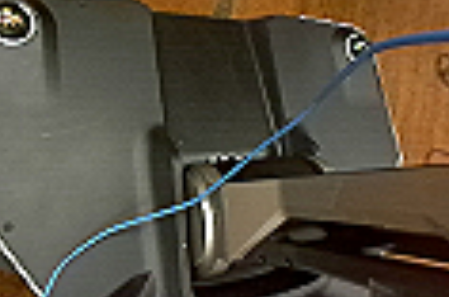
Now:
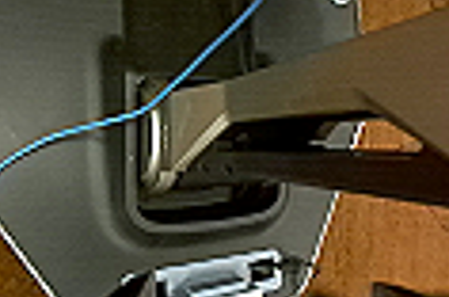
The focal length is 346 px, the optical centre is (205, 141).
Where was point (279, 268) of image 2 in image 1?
out of view
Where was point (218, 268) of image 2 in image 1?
out of view
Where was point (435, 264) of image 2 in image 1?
out of view
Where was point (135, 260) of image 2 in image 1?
out of view
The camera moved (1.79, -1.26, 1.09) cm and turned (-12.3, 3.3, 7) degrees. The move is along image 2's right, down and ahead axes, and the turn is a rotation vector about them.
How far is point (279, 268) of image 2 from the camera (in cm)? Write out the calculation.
Same point in image 1: out of view, so can't triangulate
Depth ≈ 47.7 cm
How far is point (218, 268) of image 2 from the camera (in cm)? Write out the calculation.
Same point in image 1: out of view, so can't triangulate
Depth ≈ 43.8 cm
